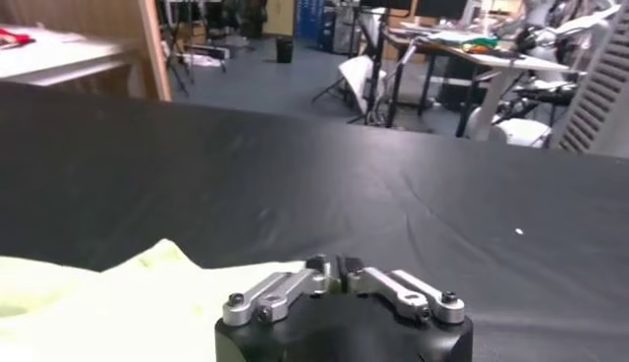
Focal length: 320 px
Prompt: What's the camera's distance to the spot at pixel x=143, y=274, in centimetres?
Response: 21.9 centimetres

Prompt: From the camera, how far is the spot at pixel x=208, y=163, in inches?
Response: 14.7 inches

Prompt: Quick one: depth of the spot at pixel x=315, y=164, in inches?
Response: 15.3 inches

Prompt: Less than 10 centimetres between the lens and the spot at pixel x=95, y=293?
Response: nope

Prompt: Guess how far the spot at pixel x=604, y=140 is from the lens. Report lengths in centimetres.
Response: 89.4 centimetres

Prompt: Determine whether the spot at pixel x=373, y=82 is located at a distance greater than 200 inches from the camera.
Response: nope

